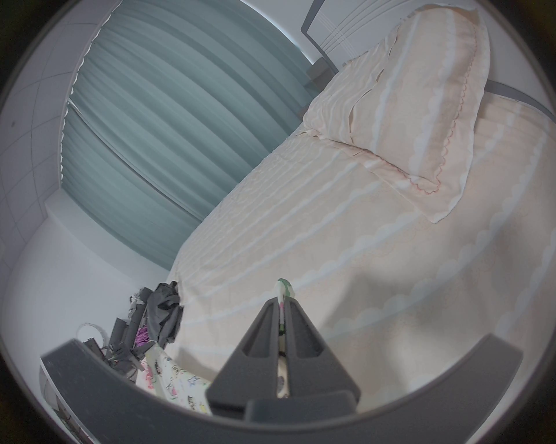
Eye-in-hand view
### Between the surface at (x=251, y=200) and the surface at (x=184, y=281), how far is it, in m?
0.52

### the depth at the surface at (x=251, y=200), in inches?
23

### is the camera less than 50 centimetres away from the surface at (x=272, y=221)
yep

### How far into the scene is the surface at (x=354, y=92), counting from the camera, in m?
0.25

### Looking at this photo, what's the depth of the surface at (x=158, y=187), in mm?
1271

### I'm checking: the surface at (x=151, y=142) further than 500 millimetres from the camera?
yep

